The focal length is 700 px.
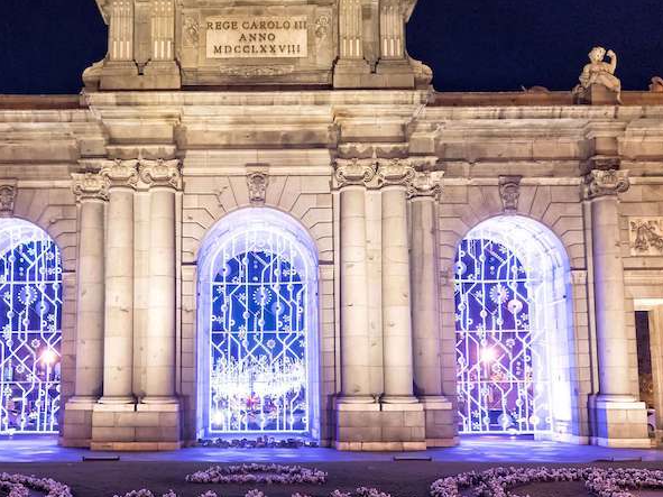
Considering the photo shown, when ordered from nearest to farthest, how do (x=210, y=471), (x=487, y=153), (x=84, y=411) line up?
(x=210, y=471) < (x=84, y=411) < (x=487, y=153)

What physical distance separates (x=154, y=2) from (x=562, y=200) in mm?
14336

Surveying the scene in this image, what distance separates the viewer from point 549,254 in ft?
81.5

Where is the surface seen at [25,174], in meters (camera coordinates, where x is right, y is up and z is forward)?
(-9.84, 2.39, 21.83)

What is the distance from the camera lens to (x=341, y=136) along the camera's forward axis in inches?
850

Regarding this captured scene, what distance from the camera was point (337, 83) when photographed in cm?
2148

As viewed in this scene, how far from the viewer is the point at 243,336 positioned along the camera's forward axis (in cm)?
2411

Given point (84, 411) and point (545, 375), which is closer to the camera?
point (84, 411)

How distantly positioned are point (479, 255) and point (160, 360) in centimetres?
1218

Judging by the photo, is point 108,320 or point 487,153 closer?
point 108,320

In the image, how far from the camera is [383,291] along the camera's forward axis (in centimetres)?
2101

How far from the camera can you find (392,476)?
1474 centimetres

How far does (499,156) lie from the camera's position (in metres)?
23.6

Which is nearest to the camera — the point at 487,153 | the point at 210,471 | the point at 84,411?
the point at 210,471

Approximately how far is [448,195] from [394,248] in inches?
126

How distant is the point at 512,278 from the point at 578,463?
10062 mm

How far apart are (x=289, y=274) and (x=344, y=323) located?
16.0 ft

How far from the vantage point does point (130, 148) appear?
20.9m

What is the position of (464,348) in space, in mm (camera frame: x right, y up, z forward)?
(4781, -3664, 26200)

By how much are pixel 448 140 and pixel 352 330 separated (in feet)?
23.3

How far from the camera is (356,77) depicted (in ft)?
70.8

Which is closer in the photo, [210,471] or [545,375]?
[210,471]

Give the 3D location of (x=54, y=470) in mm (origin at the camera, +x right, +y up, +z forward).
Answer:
(-6206, -4970, 14985)
